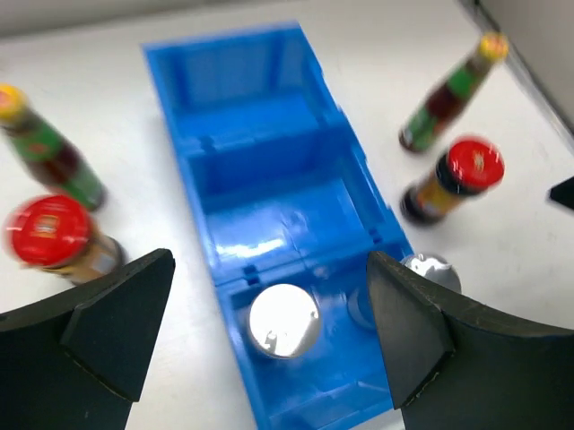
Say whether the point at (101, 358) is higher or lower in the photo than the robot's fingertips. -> Lower.
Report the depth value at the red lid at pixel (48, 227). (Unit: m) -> Around 0.299m.
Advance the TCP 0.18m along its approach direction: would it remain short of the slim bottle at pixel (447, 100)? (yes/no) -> Yes.
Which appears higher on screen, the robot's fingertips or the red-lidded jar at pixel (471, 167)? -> The red-lidded jar at pixel (471, 167).
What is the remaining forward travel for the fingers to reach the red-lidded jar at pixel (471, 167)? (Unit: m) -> Around 0.206m.
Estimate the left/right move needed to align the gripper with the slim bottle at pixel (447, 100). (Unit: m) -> Right by 0.216m.
